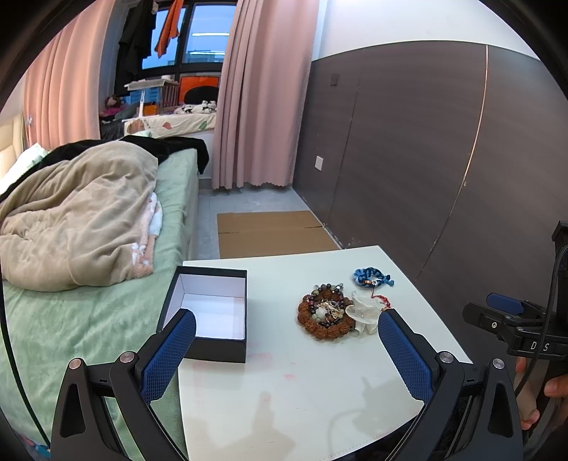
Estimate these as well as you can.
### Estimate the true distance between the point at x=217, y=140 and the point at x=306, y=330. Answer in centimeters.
152.9 centimeters

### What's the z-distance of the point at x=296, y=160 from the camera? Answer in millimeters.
1802 millimeters

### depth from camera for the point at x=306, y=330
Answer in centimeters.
30.8 centimeters

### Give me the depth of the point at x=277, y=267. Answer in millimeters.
414 millimeters

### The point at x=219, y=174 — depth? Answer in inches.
63.0 inches

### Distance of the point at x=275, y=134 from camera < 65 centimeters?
no

